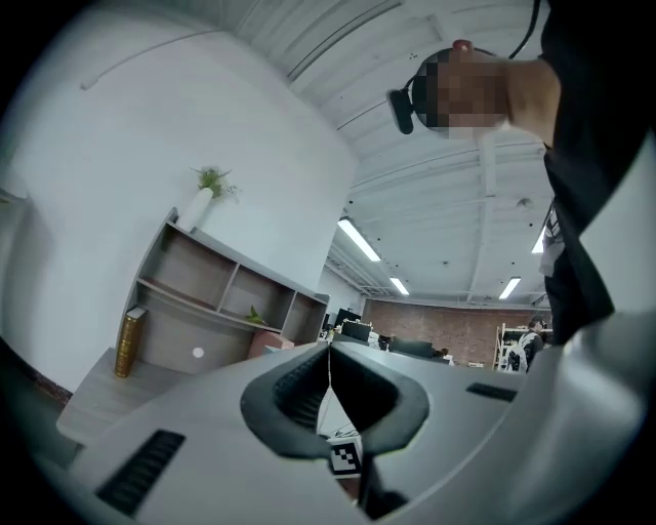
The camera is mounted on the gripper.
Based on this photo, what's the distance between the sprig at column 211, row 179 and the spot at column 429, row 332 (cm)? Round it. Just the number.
559
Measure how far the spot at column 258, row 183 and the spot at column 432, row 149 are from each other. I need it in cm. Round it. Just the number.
165
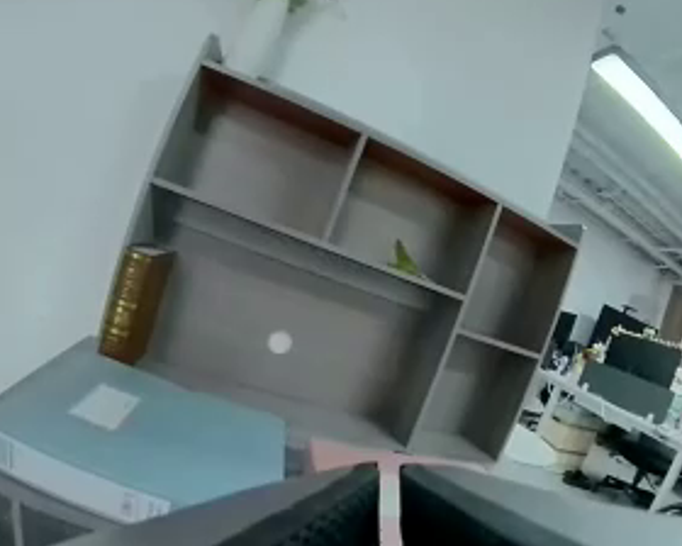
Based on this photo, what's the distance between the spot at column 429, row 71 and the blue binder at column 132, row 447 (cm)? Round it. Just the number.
88
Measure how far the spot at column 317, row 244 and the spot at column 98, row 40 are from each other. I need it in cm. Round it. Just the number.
64
